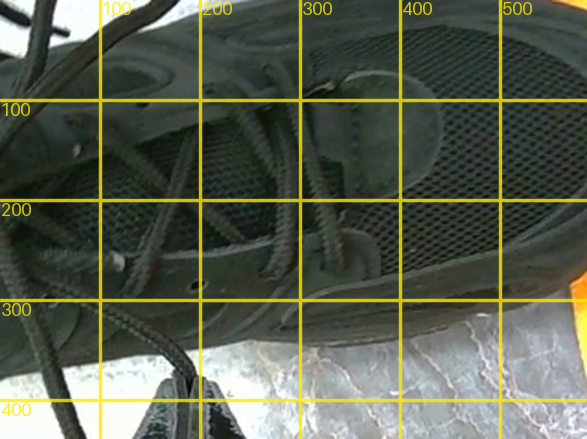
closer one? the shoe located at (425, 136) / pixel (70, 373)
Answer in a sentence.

For the shoe located at (425, 136) versus pixel (70, 373), closer to the camera is the shoe located at (425, 136).

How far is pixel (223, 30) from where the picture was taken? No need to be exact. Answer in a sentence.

Measured from the camera, pixel (223, 30) is 19 cm away.

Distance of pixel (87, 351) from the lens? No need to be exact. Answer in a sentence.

Pixel (87, 351) has a depth from the camera of 16 cm.

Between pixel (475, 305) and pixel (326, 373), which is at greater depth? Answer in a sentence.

Between pixel (475, 305) and pixel (326, 373), the more distant from the lens is pixel (326, 373).

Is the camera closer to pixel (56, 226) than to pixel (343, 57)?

Yes

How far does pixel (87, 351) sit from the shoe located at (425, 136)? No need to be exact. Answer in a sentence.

The segment joining the shoe located at (425, 136) and pixel (87, 351) has a length of 9 cm.

